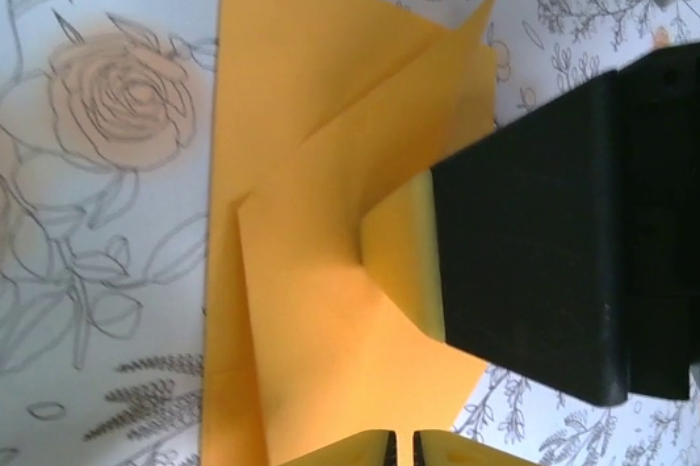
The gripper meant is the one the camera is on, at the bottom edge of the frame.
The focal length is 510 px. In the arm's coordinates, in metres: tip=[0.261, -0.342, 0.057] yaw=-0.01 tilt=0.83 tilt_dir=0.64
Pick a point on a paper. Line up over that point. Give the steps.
Paper: pixel (313, 277)
Spot straight below the gripper: (294, 408)
Error right in the picture ≈ 0.005 m
Error up in the picture ≈ 0.032 m
Picture right, in the arm's axes = (cos(yaw), sin(yaw)) = (cos(-0.01), sin(-0.01)) = (1.000, -0.010)
Picture up, in the arm's axes = (-sin(yaw), cos(yaw)) = (0.010, 1.000)
Move = error right * picture right + error up * picture up = 0.005 * (1.000, -0.010) + 0.032 * (0.010, 1.000) = (0.005, 0.032) m
Goal = tip + move = (0.261, -0.342) + (0.005, 0.032) = (0.266, -0.310) m
Distance to move = sqrt(0.005^2 + 0.032^2) = 0.032 m
Lined up to begin with (within 0.02 m)? 0.032 >= 0.02, so no
